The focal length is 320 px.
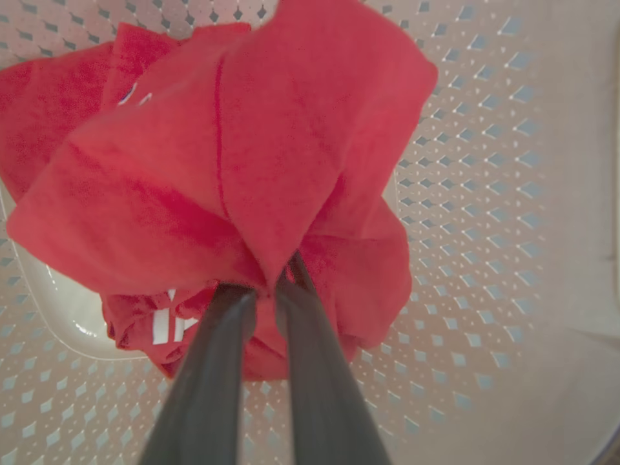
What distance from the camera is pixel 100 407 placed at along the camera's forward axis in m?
0.17

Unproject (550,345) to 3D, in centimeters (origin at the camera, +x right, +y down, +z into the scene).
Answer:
(10.1, 4.7, 14.4)

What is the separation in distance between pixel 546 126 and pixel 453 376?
4.92 inches

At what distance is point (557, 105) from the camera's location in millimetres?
128

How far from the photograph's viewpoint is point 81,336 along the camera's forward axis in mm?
205

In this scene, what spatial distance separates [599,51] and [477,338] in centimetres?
13.3

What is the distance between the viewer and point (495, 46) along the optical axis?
138 millimetres

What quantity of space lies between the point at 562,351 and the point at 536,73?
0.11 m

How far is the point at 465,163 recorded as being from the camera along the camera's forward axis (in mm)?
177

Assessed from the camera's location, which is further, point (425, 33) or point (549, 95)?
point (425, 33)

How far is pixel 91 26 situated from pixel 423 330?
24.3 cm

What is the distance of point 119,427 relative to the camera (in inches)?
6.53

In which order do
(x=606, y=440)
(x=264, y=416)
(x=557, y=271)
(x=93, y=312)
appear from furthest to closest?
(x=93, y=312) → (x=264, y=416) → (x=557, y=271) → (x=606, y=440)

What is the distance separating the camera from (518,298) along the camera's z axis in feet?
0.52

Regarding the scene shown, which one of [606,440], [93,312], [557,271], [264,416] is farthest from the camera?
[93,312]

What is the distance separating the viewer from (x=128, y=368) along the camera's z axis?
0.20 meters

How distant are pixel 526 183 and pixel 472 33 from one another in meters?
0.07

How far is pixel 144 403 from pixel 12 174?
14.6cm

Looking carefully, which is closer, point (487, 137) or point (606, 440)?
point (606, 440)

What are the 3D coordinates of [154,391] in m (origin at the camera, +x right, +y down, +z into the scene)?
(-0.098, 0.101, 0.192)

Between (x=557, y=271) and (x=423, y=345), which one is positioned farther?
(x=423, y=345)

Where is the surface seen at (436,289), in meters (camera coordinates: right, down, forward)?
(0.078, 0.036, 0.210)

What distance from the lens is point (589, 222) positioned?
0.422 feet
